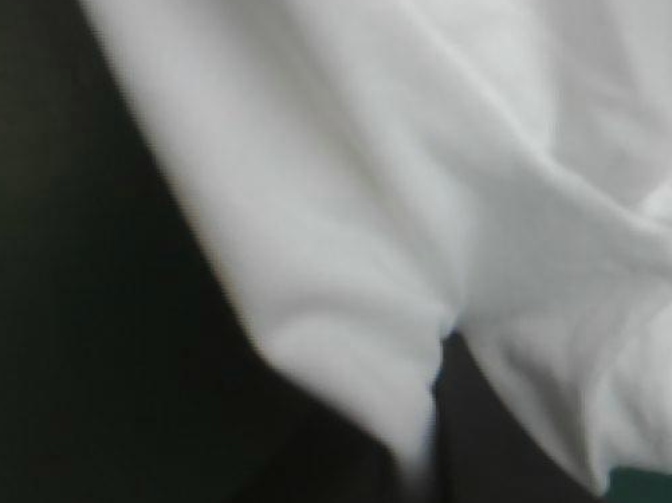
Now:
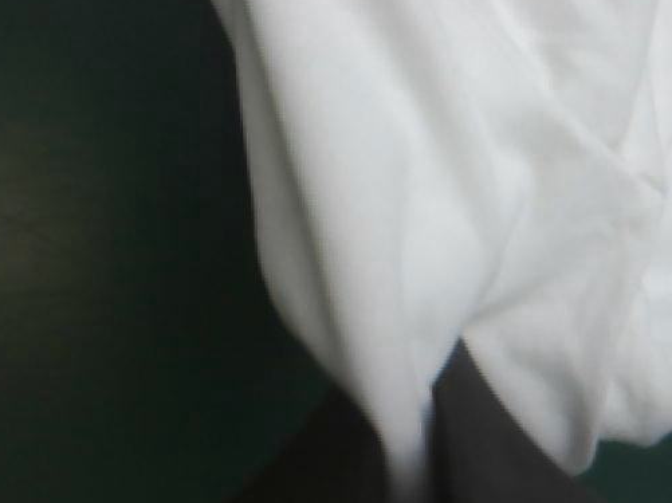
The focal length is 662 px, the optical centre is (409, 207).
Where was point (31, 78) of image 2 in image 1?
out of view
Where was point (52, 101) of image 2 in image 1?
out of view
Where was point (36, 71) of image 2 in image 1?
out of view
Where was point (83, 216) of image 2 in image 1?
out of view
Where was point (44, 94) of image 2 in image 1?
out of view
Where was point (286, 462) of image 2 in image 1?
on the gripper
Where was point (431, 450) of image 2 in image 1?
on the gripper
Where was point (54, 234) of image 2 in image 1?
out of view
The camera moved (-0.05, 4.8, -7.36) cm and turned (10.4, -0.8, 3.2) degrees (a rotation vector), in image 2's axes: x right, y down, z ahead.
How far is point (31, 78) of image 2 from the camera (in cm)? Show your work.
Match in image 1: out of view, so can't triangulate
Estimated depth ≈ 16.6 cm
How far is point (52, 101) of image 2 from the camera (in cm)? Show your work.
Match in image 1: out of view, so can't triangulate
Estimated depth ≈ 16.8 cm
